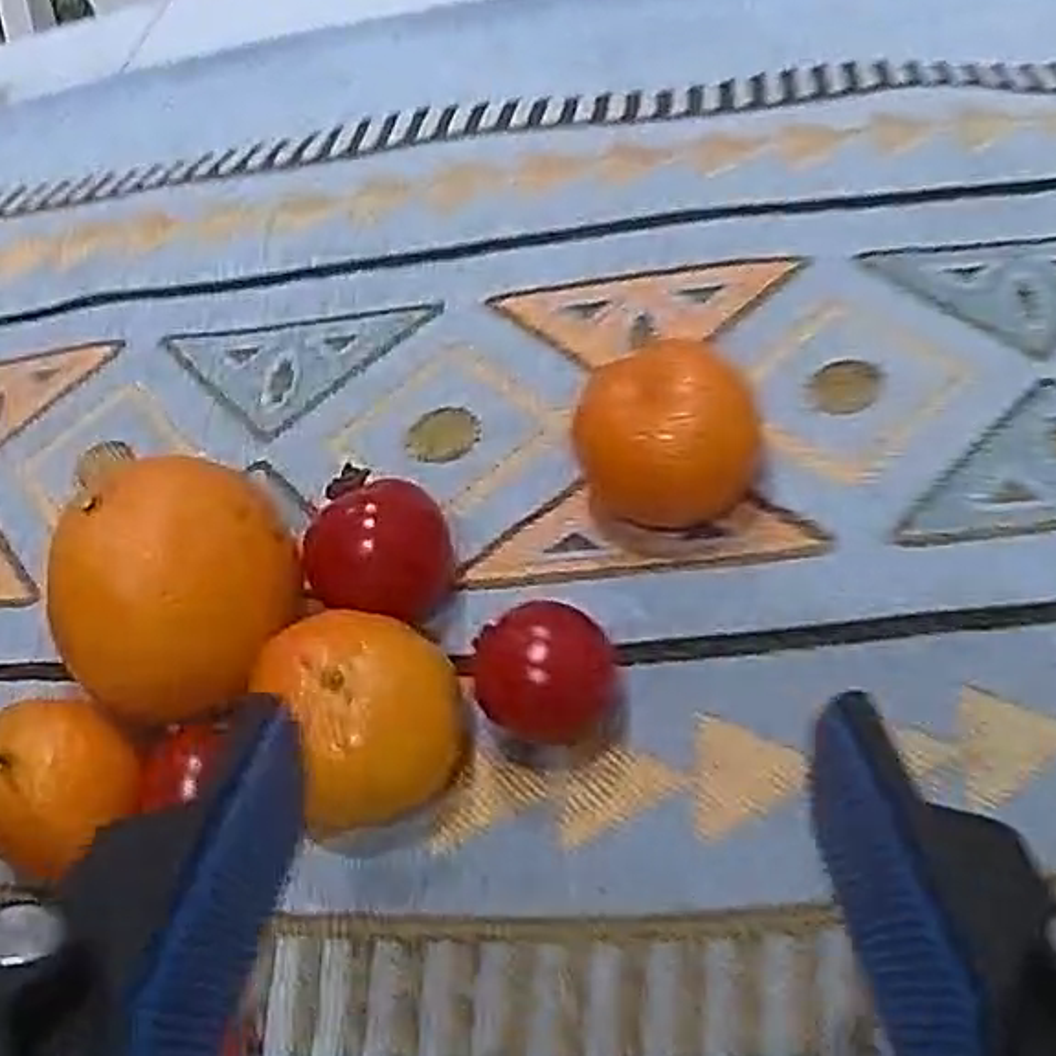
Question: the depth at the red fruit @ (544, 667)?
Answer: Approx. 21.8cm

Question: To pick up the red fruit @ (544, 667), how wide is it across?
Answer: Approx. 3.0cm

